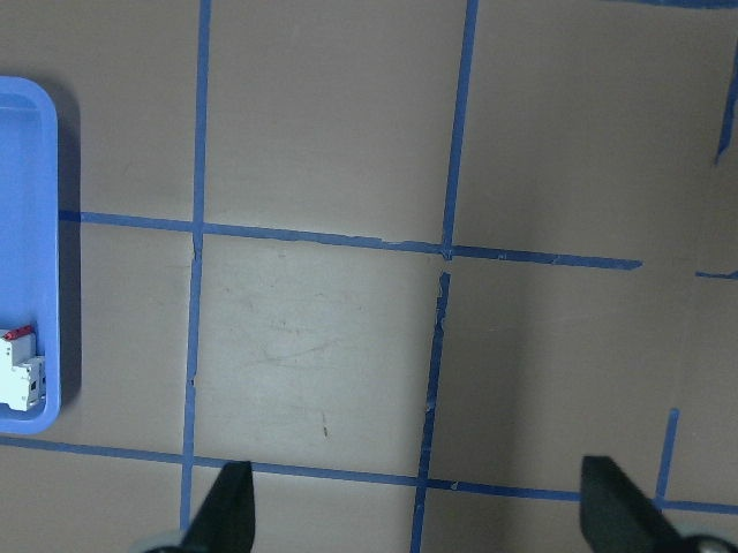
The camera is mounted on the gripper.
[INFO] the spot at pixel <437, 255> observed depth: 512 mm
[INFO] the spot at pixel <130, 228> observed depth: 515 mm
[INFO] the spot at pixel <693, 242> depth (from camera): 504 mm
[INFO] viewer distance to the spot at pixel <657, 436>: 533 mm
[INFO] the spot at pixel <461, 148> depth value: 497 mm
[INFO] the spot at pixel <475, 531> z distance from camera: 552 mm
[INFO] the spot at pixel <461, 148> to the spot at pixel <437, 255> straight line: 102 mm
[INFO] dist the spot at pixel <657, 436> to the spot at pixel <475, 531>: 207 mm
